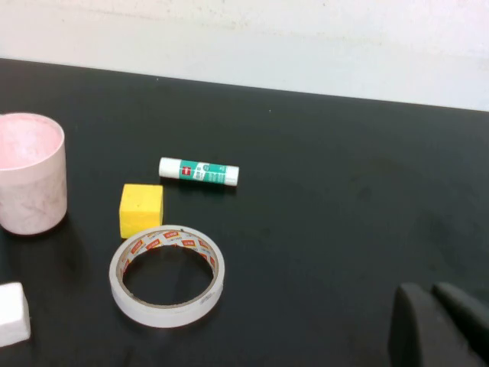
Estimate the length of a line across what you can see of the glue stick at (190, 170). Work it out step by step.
Actual size ≈ 8.8 cm
Edge pixels: (159, 166), (237, 176)
Size in pixels = sqrt((237 - 159)^2 + (176 - 166)^2) = 79 px
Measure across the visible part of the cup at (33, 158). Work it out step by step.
Actual size ≈ 11.0 cm
Edge pixels: (33, 114), (33, 234)
Size in pixels = 234 - 114 = 120 px
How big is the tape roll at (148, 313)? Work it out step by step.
Actual size ≈ 9.4 cm
Edge pixels: (109, 276), (223, 276)
Size in pixels = 223 - 109 = 114 px
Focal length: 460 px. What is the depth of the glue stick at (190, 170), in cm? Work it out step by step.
Depth = focal length * actual size / size in pixels = 460 * 8.8 / 79 = 51.2 cm
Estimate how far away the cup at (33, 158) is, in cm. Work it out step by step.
Depth = focal length * actual size / size in pixels = 460 * 11.0 / 120 = 42.2 cm
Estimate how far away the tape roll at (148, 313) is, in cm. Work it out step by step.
Depth = focal length * actual size / size in pixels = 460 * 9.4 / 114 = 37.9 cm
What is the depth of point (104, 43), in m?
0.673
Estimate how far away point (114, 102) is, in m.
0.626
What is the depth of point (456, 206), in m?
0.534
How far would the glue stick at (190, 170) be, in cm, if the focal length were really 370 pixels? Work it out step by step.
Depth = focal length * actual size / size in pixels = 370 * 8.8 / 79 = 41.2 cm
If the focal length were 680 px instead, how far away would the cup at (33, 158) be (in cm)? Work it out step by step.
Depth = focal length * actual size / size in pixels = 680 * 11.0 / 120 = 62.3 cm
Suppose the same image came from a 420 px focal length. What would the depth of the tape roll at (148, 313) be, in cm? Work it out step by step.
Depth = focal length * actual size / size in pixels = 420 * 9.4 / 114 = 34.6 cm
